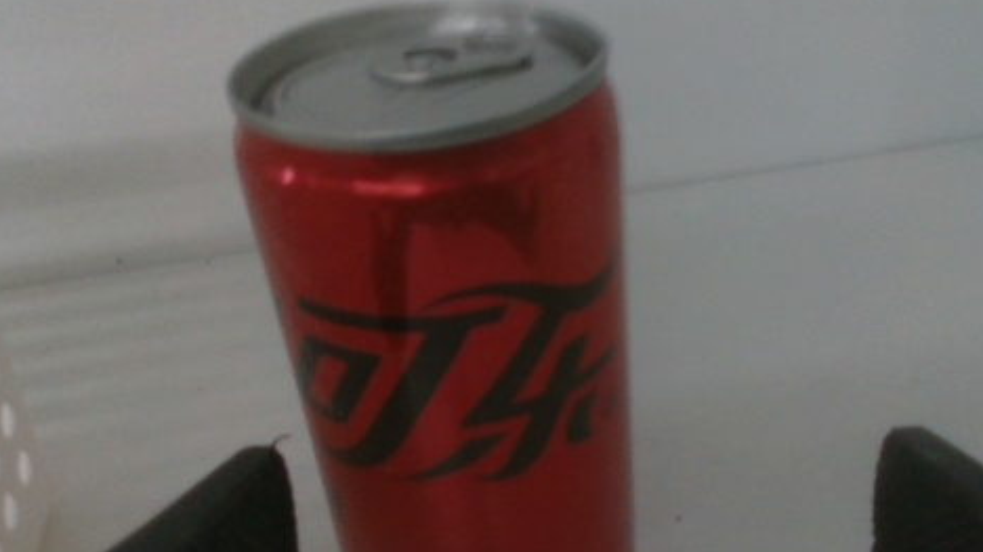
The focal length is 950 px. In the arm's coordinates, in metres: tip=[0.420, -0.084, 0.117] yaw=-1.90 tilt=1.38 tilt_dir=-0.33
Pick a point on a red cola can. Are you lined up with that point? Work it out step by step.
Red cola can: pixel (435, 328)
Where the gripper would land, going straight down: below the picture
Offset right in the picture ~ -0.020 m
Offset up in the picture ~ 0.021 m
Picture right, in the arm's axes = (cos(yaw), sin(yaw)) = (cos(-1.90), sin(-1.90)) = (-0.323, -0.946)
Picture up, in the arm's axes = (-sin(yaw), cos(yaw)) = (0.946, -0.323)
Move = offset right * picture right + offset up * picture up = -0.020 * (-0.323, -0.946) + 0.021 * (0.946, -0.323) = (0.026, 0.012) m
New position = tip + move = (0.420, -0.084) + (0.026, 0.012) = (0.446, -0.072) m
Length of the move = sqrt(0.026**2 + 0.012**2) = 0.029 m
Lined up (within 0.02 m)? 0.029 >= 0.02, so no
